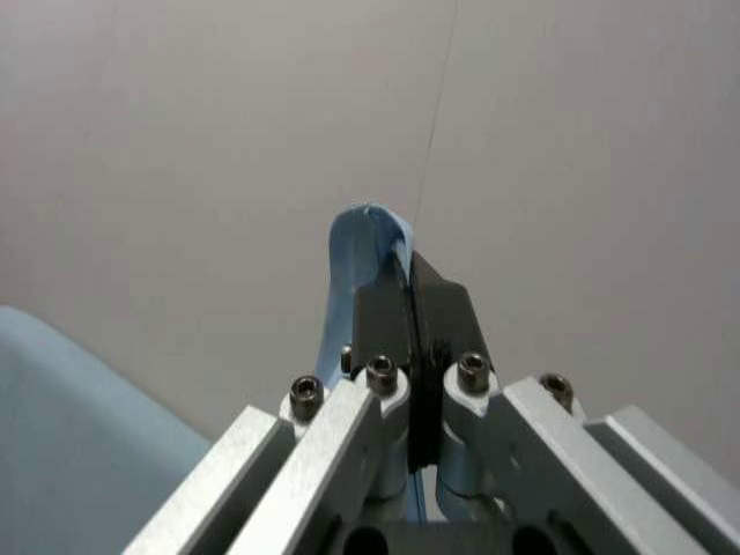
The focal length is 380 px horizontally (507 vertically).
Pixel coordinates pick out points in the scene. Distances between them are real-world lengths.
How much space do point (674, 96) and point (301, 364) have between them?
2.132 ft

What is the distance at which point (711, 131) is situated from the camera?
1.590ft

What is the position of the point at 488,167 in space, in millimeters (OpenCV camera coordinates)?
(200, -139, 615)

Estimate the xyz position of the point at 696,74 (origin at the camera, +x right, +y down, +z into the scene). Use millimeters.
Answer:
(442, -206, 499)

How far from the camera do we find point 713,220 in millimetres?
469

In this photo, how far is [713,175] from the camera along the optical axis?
0.477 m

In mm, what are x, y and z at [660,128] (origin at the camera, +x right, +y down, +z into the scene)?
(405, -155, 511)

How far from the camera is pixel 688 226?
18.90 inches

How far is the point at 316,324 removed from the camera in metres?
0.698

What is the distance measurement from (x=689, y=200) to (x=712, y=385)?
0.177 m

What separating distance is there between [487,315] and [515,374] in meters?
0.077

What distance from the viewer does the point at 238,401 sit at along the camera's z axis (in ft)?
2.460

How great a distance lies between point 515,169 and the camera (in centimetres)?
59.5

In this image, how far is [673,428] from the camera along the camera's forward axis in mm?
451

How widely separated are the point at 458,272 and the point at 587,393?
8.80 inches

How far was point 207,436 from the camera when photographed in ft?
2.540
